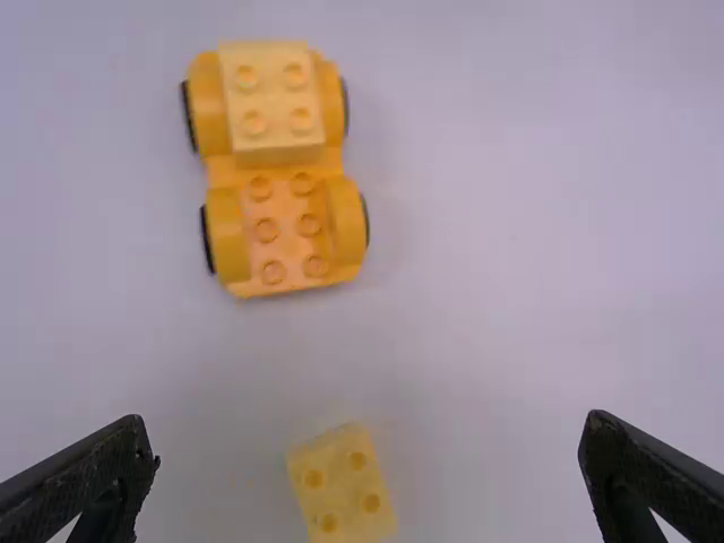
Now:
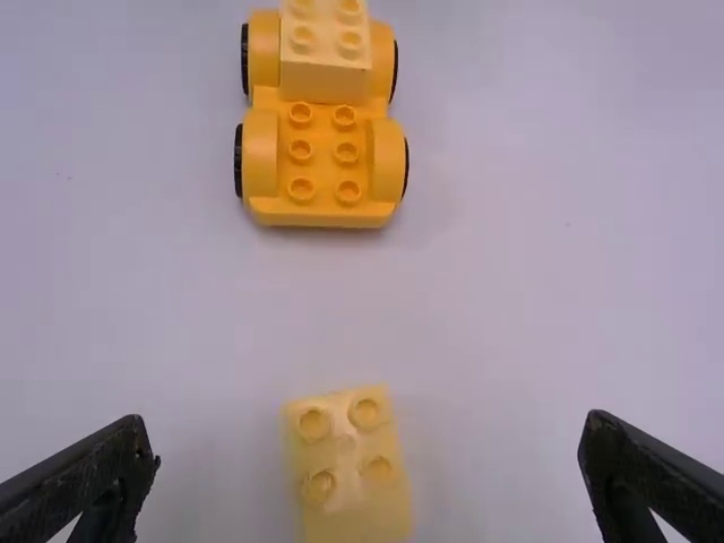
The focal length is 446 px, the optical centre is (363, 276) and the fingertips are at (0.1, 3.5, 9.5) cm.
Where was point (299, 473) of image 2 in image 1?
[310, 515]
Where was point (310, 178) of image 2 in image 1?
[278, 256]
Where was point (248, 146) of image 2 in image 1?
[216, 232]
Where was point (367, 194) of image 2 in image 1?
[333, 261]
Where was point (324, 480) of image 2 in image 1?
[329, 518]
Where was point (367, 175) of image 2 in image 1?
[331, 243]
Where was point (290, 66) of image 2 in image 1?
[244, 153]
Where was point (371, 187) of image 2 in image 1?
[336, 253]
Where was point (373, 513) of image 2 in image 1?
[368, 532]
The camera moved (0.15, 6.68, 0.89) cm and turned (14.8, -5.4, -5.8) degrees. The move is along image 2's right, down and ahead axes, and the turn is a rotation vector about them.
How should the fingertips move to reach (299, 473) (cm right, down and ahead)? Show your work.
Same point in image 1: (310, 515)
Lens distortion: small
Corrected for the turn = (310, 515) rotated by (-14.8, 5.4, 5.8) degrees = (311, 681)
Disparity in y = 681 - 473 = 208 px
Pixels from centre = 681 - 276 = 405 px
Depth = (focal length * move down - pixels from centre * move ahead) / disparity = (446 * 6.68 - 405 * 0.89) / 208 = (2979.28 - 360.45) / 208 = 2618.83 / 208 = 12.6 cm
Right of the camera = (x - centre x) * depth / focal length = (299 - 363) * 12.6 / 446 = -1.8 cm
Down from the camera = (y - centre y) * depth / focal length = (473 - 276) * 12.6 / 446 = 5.6 cm
From the fingertips = (right, down, depth) - fingertips = (-1.8, 5.6, 12.6) - (0.1, 3.5, 9.5) = (-1.9, 2.1, 3.1) cm
Between the fingers? no
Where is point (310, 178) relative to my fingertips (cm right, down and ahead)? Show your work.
Same point in image 1: (278, 256)
Lens distortion: small
Corrected for the turn = (278, 256) rotated by (-14.8, 5.4, 5.8) degrees = (316, 366)
Disparity in y = 366 - 178 = 188 px
Pixels from centre = 366 - 276 = 90 px
Depth = (focal length * move down - pixels from centre * move ahead) / disparity = (446 * 6.68 - 90 * 0.89) / 188 = (2979.28 - 80.1) / 188 = 2899.18 / 188 = 15.4 cm
Right of the camera = (x - centre x) * depth / focal length = (310 - 363) * 15.4 / 446 = -1.8 cm
Down from the camera = (y - centre y) * depth / focal length = (178 - 276) * 15.4 / 446 = -3.4 cm
From the fingertips = (right, down, depth) - fingertips = (-1.8, -3.4, 15.4) - (0.1, 3.5, 9.5) = (-1.9, -6.9, 5.9) cm
Between the fingers? no
